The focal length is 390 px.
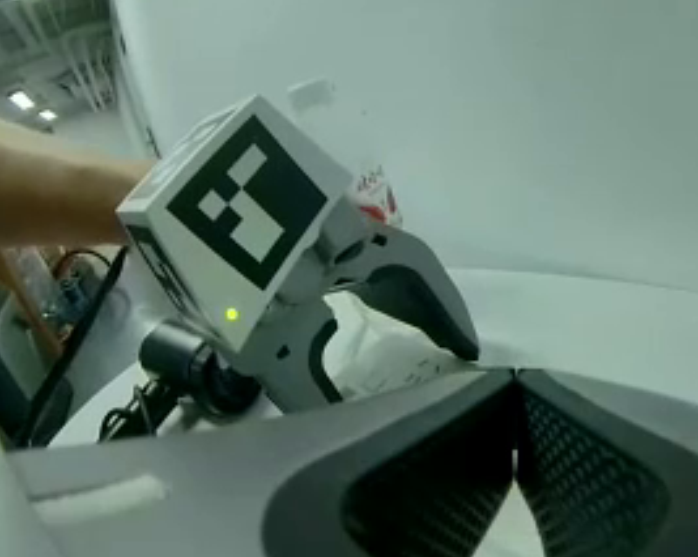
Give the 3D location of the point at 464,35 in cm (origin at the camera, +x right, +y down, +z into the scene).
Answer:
(8.2, -20.0, 28.0)

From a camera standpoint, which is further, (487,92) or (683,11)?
(487,92)

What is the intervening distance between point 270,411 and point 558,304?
25.7 cm

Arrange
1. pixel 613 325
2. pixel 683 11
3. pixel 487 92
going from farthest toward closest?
pixel 487 92
pixel 613 325
pixel 683 11

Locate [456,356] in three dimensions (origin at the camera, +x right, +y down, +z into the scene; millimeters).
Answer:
(68, 54, 266)

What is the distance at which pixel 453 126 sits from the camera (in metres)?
0.349

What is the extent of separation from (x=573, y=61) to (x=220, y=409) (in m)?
0.391

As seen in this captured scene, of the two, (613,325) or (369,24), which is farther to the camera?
(369,24)

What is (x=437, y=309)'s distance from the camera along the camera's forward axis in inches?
9.16

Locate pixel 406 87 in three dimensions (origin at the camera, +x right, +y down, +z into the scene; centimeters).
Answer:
(4.8, -19.1, 37.5)

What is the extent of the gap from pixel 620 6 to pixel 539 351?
25.2 cm

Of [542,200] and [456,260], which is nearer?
[542,200]

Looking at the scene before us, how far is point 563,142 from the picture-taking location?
0.845 feet

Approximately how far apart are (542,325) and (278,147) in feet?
0.796

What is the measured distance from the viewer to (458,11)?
0.888 ft

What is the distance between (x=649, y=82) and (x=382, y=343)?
27.3cm

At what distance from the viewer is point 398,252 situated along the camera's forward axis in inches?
8.70

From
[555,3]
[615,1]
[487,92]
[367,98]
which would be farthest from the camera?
[367,98]

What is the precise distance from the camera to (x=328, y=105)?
0.294m

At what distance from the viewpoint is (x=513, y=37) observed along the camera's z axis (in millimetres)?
243

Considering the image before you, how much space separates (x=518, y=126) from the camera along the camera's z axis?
0.938ft

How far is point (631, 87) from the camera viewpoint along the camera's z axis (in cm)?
18.8

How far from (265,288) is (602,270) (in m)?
0.275
